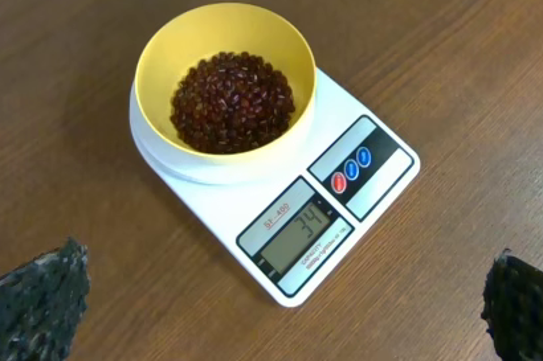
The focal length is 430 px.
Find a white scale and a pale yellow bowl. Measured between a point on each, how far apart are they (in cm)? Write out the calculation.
White scale: at (288, 220), depth ≈ 30.8 cm
Pale yellow bowl: at (220, 28), depth ≈ 32.3 cm
Difference in the image plane ≈ 15.0 cm
Depth difference = 32.3 − 30.8 = 1.5 cm
Straight-line distance = √(difference in the image plane² + depth difference²) = √(15.0² + 1.5²) = 15.1 cm
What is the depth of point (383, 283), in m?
0.310
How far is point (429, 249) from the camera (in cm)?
32.1
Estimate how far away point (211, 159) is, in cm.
27.4
